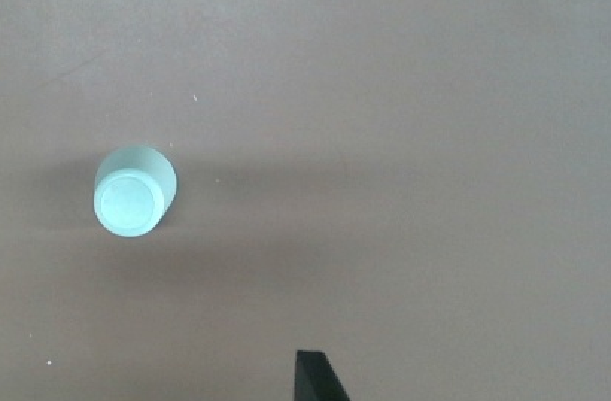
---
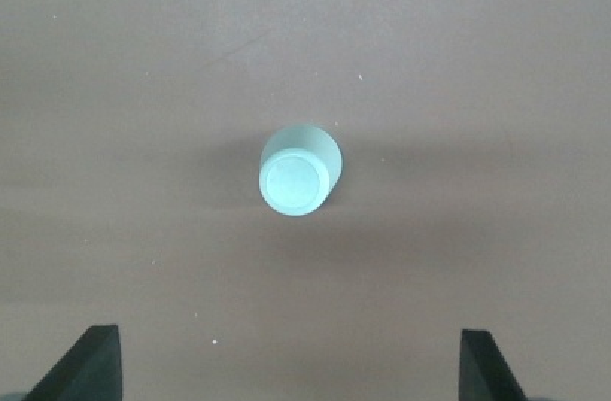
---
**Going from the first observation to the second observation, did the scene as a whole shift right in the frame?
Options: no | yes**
yes

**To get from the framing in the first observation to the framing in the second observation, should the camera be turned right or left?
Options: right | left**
left

